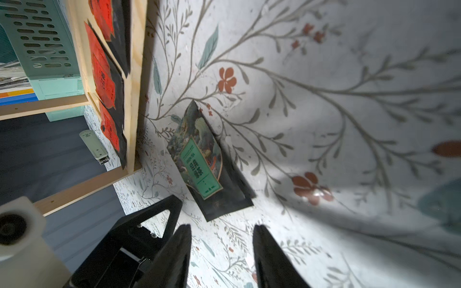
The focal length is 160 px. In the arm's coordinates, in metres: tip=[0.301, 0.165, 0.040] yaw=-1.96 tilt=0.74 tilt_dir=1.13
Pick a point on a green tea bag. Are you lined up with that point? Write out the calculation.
Green tea bag: pixel (207, 169)
Spot straight below the gripper: (255, 200)
Error right in the picture ≈ -0.045 m
Error up in the picture ≈ 0.006 m
Picture right, in the arm's axes = (cos(yaw), sin(yaw)) = (cos(-1.96), sin(-1.96)) = (-0.379, -0.925)
Picture up, in the arm's axes = (-sin(yaw), cos(yaw)) = (0.925, -0.379)
Move = error right · picture right + error up · picture up = -0.045 · (-0.379, -0.925) + 0.006 · (0.925, -0.379) = (0.023, 0.039) m
Target = tip + move = (0.301, 0.165) + (0.023, 0.039) = (0.324, 0.204) m
Length of the move = √(0.023² + 0.039²) = 0.045 m
Lined up (within 0.02 m)? 0.045 ≥ 0.02, so no
